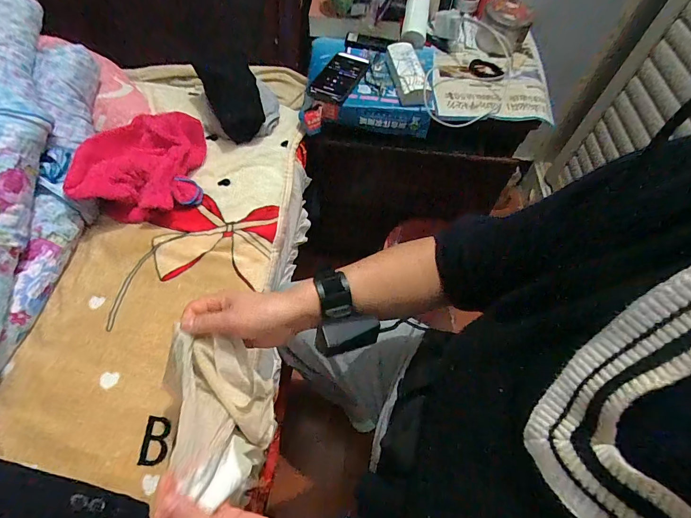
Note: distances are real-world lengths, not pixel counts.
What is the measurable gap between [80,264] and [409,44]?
29.66 inches

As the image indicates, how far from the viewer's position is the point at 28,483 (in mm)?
363

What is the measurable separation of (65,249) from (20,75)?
0.911ft

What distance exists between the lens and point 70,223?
1.948ft

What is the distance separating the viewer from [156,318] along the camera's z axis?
0.548 meters

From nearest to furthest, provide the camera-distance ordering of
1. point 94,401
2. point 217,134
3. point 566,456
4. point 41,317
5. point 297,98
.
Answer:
point 566,456, point 94,401, point 41,317, point 217,134, point 297,98

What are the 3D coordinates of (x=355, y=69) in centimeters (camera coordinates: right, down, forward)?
(2.1, -39.8, 76.7)

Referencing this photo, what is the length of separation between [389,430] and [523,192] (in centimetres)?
114.9

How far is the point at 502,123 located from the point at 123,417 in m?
0.804

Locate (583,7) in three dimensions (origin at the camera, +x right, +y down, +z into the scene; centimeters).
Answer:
(56.9, -60.2, 87.2)

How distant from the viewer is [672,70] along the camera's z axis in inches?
35.50

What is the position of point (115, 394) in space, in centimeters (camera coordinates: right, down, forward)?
(-31.3, 18.4, 49.6)

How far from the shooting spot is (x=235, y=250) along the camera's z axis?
2.031ft

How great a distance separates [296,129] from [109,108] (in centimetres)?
34.7

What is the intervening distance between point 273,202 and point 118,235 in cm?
26.5

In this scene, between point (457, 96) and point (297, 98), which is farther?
point (297, 98)

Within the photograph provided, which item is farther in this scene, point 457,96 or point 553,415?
point 457,96

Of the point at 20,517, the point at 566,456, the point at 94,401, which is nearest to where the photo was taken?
the point at 566,456

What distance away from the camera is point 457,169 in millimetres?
841

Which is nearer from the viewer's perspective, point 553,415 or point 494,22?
point 553,415

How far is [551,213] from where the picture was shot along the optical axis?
33.2 cm

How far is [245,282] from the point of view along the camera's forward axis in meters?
0.615

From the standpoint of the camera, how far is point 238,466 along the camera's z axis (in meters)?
0.371
